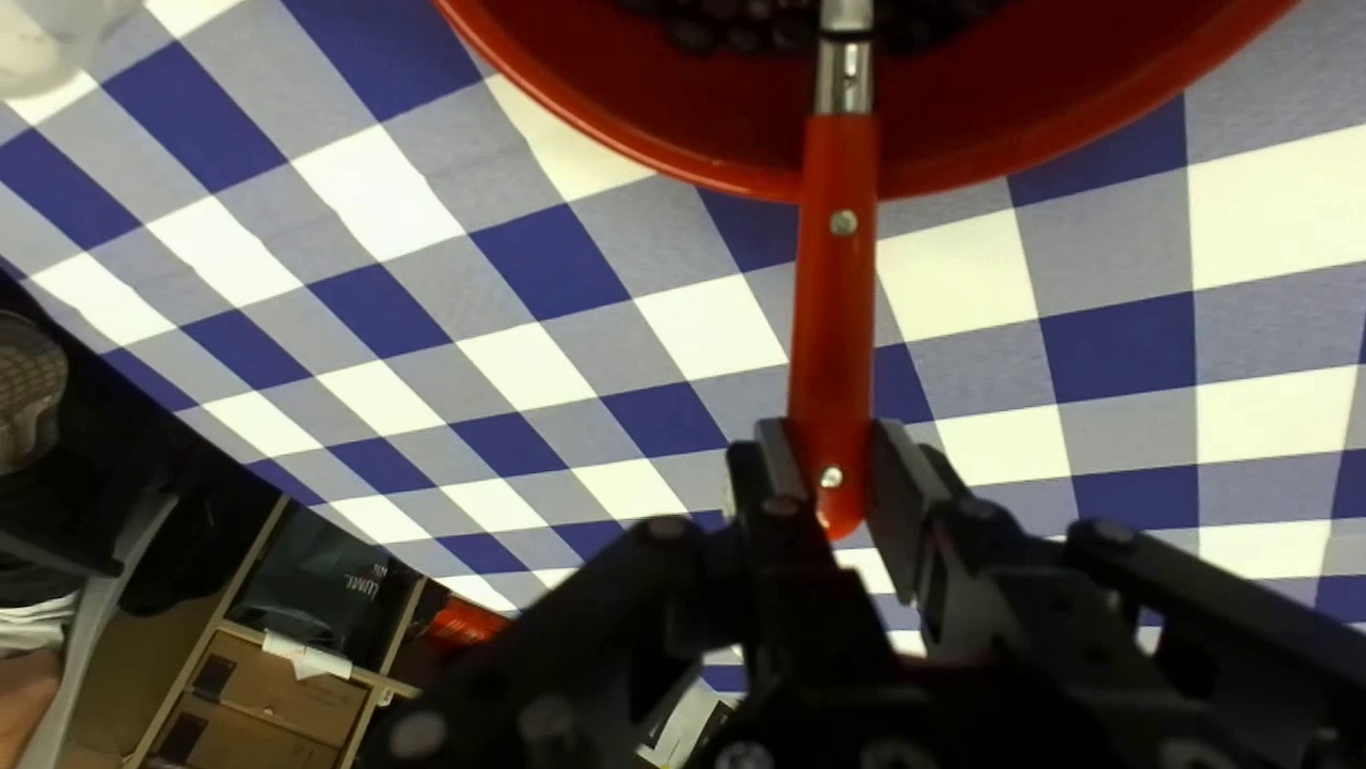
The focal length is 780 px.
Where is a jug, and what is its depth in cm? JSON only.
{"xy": [43, 43], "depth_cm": 23.9}
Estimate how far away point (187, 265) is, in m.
0.306
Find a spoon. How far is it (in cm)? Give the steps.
Location: (835, 279)
Edge pixels: (796, 268), (874, 270)
Size in the image = √((874 − 796)² + (270 − 268)²) = 78 px
Real size ≈ 1.5 cm
Distance from the camera = focal length × real size / size in the image = 780 × 1.5 / 78 = 15.0 cm
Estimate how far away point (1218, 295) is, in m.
0.228
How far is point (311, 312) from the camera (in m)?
0.314
